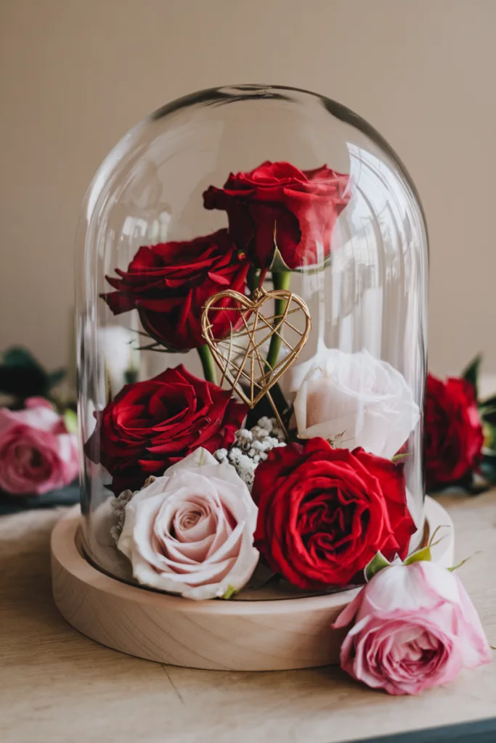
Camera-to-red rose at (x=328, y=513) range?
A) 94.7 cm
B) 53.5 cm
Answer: B)
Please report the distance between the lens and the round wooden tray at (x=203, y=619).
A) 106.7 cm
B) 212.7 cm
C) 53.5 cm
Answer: C)
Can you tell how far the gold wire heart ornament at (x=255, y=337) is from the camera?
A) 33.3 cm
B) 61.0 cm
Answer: B)
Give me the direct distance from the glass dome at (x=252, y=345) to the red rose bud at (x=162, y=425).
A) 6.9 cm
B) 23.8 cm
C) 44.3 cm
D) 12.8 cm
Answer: A)
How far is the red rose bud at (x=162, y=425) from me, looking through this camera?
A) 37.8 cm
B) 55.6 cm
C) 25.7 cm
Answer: B)
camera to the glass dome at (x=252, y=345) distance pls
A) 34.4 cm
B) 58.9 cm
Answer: B)
